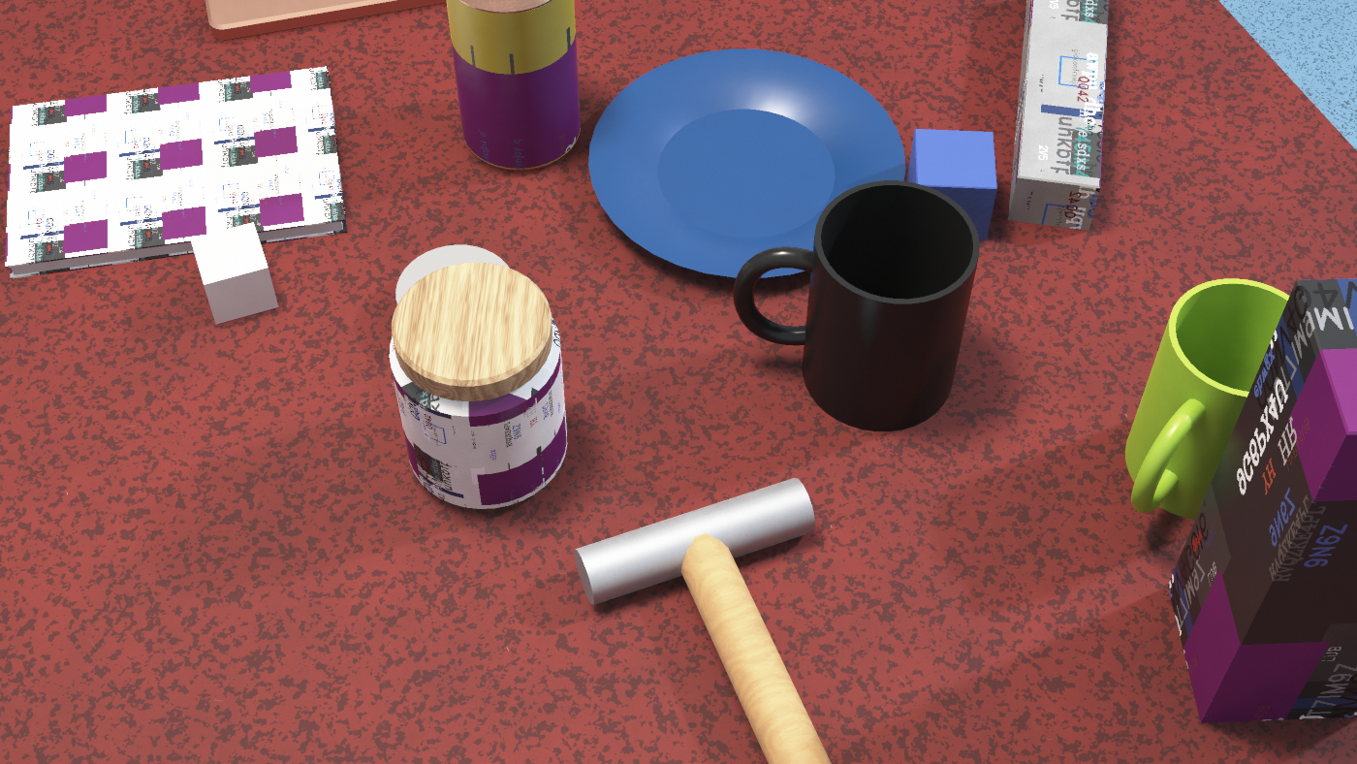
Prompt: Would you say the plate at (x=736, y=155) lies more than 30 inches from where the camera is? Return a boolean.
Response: True

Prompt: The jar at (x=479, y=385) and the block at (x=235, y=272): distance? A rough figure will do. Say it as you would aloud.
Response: Eight inches

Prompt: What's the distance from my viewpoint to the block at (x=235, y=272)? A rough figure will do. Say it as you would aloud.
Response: Thirty-six inches

